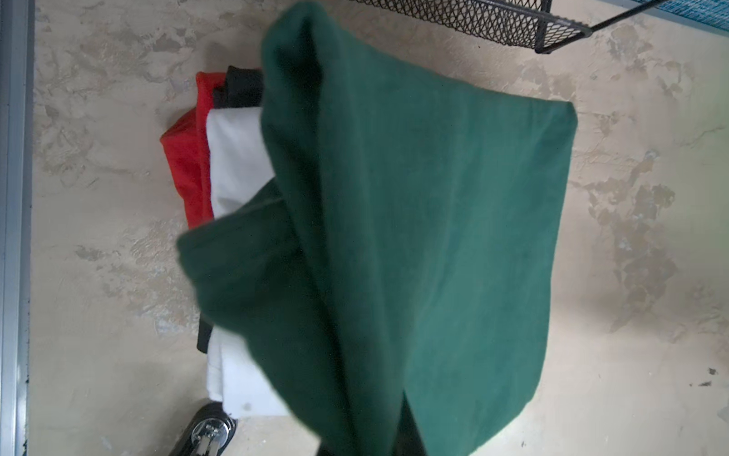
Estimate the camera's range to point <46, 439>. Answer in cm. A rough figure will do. 26cm
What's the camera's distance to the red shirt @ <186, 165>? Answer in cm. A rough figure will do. 23cm
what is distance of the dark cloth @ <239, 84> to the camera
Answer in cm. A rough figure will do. 19cm
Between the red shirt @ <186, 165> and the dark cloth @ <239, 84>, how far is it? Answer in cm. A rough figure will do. 8cm
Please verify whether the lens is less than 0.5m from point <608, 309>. Yes
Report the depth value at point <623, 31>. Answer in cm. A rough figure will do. 32cm
